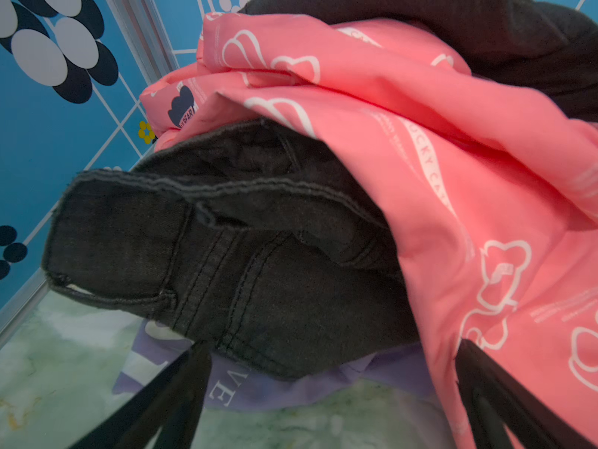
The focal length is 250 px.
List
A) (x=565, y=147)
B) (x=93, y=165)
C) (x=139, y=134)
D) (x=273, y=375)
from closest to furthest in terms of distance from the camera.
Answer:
1. (x=565, y=147)
2. (x=273, y=375)
3. (x=93, y=165)
4. (x=139, y=134)

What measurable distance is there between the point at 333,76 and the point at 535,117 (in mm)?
74

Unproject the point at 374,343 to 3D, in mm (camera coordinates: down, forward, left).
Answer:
(56, 126, -39)

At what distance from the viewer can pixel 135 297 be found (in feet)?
0.502

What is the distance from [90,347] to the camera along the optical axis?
192 mm

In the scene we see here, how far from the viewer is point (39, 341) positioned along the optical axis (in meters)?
0.200

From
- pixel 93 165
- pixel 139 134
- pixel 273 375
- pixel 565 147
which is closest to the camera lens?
pixel 565 147

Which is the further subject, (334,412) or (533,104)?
(334,412)

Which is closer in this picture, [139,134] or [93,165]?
[93,165]

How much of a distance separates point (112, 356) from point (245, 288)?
4.29 inches

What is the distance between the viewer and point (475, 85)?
81 mm

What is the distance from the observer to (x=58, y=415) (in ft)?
0.559

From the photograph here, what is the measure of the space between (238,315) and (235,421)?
57 mm

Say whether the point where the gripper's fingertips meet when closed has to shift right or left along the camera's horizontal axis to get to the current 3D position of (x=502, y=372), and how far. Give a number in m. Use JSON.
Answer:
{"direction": "right", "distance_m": 0.051}

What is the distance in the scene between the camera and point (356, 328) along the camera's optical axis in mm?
130

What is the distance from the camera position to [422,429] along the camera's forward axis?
0.454 feet

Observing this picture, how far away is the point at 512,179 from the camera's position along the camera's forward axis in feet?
0.289

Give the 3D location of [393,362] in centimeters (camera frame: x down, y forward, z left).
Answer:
(7.9, 15.3, -5.9)

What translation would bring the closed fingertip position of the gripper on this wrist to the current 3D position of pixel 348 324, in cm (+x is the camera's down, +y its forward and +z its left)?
(0.3, 3.6, -1.6)

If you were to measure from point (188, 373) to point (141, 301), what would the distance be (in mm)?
80

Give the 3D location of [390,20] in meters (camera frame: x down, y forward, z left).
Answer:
(-0.092, 0.112, -0.045)

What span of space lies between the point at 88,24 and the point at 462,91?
0.423 meters

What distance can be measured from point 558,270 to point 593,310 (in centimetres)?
3.0

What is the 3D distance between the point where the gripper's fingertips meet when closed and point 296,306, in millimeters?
47

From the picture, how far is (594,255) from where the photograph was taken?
11.0 centimetres

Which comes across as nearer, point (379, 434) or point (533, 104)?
point (533, 104)

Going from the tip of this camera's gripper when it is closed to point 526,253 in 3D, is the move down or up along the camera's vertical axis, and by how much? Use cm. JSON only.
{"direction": "up", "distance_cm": 3.5}
